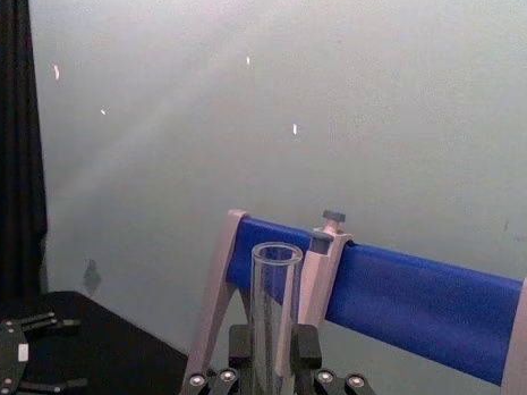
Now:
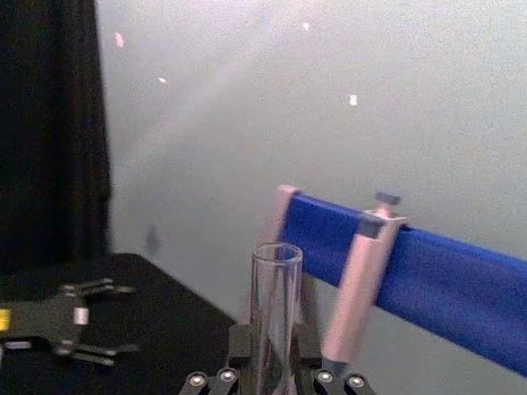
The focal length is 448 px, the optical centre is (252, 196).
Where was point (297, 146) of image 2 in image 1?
[243, 173]
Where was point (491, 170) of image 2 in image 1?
[423, 189]
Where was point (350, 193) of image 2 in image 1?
[296, 216]
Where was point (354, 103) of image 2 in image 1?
[297, 132]
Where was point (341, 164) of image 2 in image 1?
[286, 188]
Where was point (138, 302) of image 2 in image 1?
[80, 339]
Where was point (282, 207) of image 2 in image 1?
[231, 231]
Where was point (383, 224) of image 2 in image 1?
[332, 240]
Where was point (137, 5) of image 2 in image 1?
[78, 36]
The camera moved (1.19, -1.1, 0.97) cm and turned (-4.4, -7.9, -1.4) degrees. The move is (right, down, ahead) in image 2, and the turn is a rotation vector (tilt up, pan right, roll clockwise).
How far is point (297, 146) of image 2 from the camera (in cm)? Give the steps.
In image 1: (243, 173)
Lens distortion: small
Without the rotation = (243, 173) rotated by (4.4, 7.9, 1.4) degrees = (306, 139)
Shift in x = 306 - 297 = 9 px, too small to triangulate
Depth by eye ~ 57.3 cm
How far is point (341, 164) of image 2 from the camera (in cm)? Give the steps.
In image 1: (286, 188)
Lens distortion: small
Without the rotation = (286, 188) rotated by (4.4, 7.9, 1.4) degrees = (350, 155)
Shift in x = 350 - 341 = 9 px, too small to triangulate
Depth by eye ~ 52.1 cm
